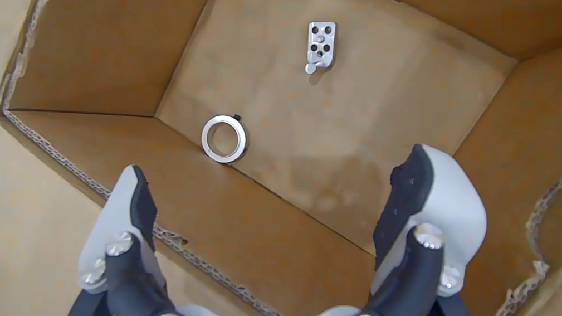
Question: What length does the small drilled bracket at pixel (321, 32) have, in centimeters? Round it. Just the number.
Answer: 4

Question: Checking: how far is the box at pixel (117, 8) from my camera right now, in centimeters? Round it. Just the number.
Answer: 20

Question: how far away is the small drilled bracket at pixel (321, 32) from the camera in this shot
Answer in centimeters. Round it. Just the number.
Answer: 24

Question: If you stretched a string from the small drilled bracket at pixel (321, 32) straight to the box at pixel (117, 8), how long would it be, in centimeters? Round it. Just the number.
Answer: 17

